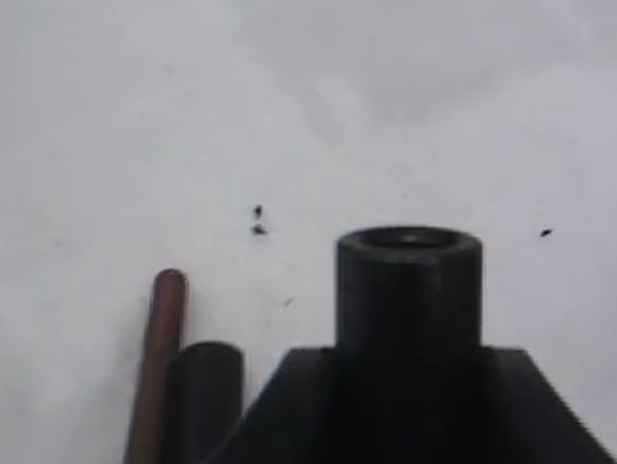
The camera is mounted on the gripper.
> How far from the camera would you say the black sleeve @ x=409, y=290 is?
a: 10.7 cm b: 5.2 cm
a
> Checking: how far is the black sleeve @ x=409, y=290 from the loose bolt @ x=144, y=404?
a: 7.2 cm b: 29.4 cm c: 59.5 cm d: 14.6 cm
d
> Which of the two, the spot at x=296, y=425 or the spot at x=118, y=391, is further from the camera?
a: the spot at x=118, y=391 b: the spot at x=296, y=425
a
